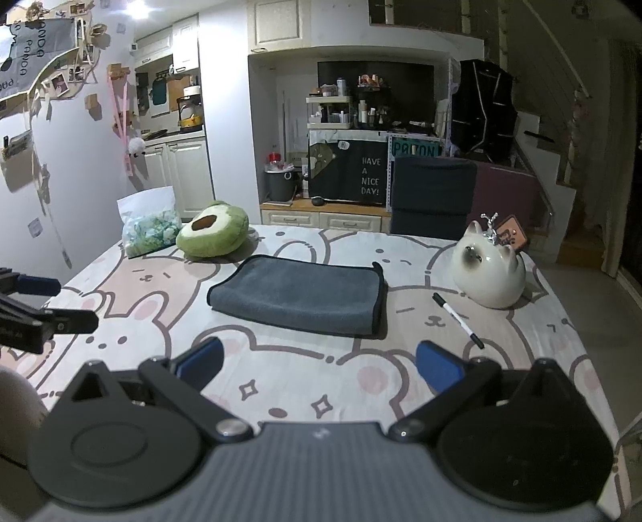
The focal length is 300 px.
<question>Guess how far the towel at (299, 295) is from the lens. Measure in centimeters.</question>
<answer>54.1cm</answer>
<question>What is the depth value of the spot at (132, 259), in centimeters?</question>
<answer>69.6cm</answer>
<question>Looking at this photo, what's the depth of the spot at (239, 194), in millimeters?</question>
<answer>2436mm</answer>
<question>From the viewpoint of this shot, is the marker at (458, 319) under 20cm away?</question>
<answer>no</answer>
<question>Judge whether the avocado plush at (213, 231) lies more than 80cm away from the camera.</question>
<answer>no</answer>
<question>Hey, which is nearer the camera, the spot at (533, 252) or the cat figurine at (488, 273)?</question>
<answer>the cat figurine at (488, 273)</answer>
